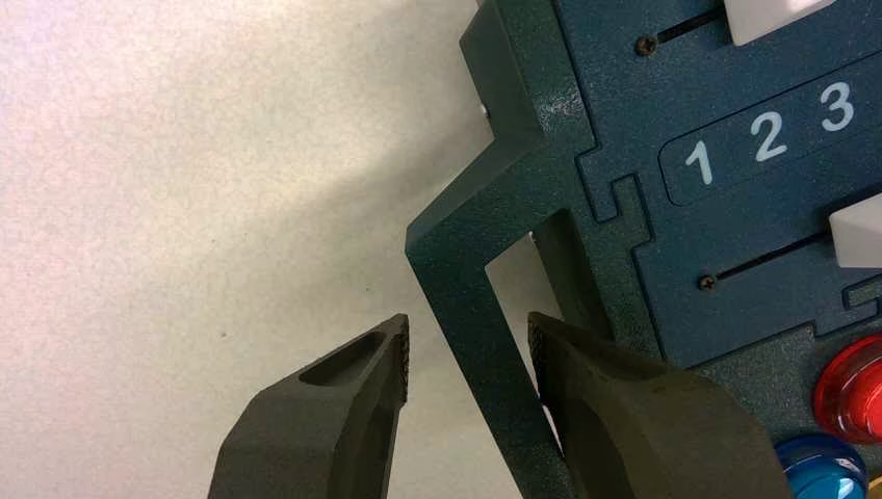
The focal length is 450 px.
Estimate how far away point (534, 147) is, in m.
0.096
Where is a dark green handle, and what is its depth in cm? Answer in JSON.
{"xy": [480, 344], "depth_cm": 10.7}
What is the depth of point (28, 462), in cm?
21.4
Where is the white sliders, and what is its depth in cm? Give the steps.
Pixel: (861, 232)
Opposite edges: (855, 203), (855, 267)
Size in the image = 267 - 203 = 64 px
True size ≈ 1.4 cm
Distance from the camera = focal length × true size / size in the image = 450 × 1.4 / 64 = 9.8 cm
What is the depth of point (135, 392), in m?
0.206
